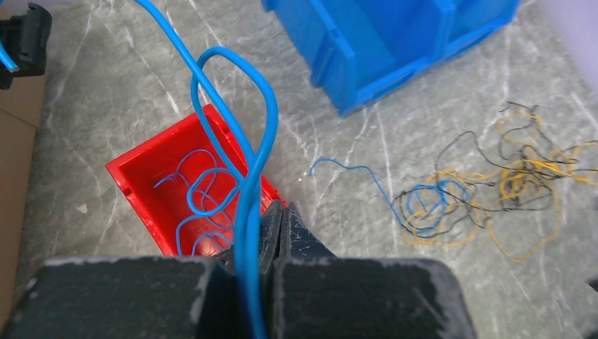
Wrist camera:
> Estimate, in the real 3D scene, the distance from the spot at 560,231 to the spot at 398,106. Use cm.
About 30.5 centimetres.
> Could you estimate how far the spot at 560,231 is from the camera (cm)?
About 44.7 centimetres.
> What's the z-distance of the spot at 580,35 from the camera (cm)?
About 52.7 centimetres.
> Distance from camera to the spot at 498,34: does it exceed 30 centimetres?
Yes.
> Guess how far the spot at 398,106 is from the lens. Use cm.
About 44.7 centimetres.
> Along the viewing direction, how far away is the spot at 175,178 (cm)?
About 37.1 centimetres.
